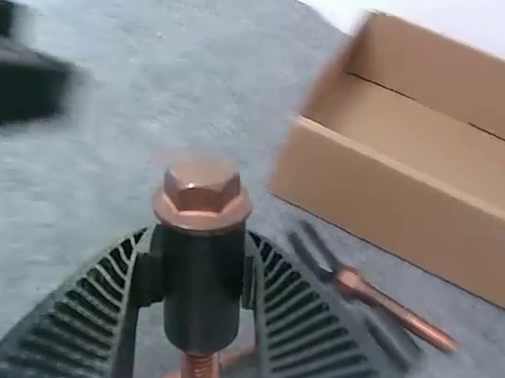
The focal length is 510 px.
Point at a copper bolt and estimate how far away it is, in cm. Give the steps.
Location: (352, 283)
Endpoints: (337, 273), (449, 352)
Span in the image = √((449 − 337)² + (352 − 273)²) = 137 px
Physical span ≈ 7.6 cm
Depth = focal length × physical span ÷ span in the image = 510 × 7.6 ÷ 137 = 28.3 cm
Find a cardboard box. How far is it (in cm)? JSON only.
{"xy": [429, 146], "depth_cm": 42.6}
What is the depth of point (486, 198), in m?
0.396
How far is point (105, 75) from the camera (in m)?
0.407
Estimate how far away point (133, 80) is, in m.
0.410
